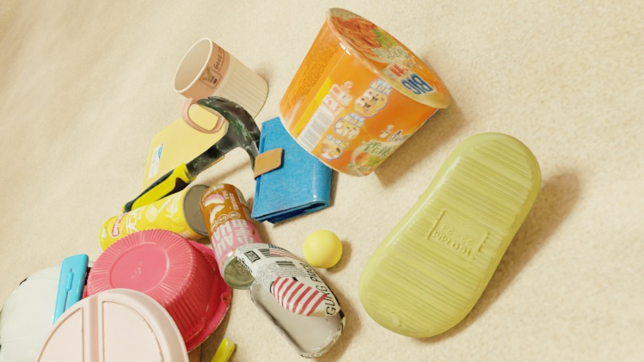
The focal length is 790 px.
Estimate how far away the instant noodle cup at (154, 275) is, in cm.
94.1
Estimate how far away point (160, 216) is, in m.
1.051
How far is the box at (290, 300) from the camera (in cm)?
79.6
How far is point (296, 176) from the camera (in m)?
0.893
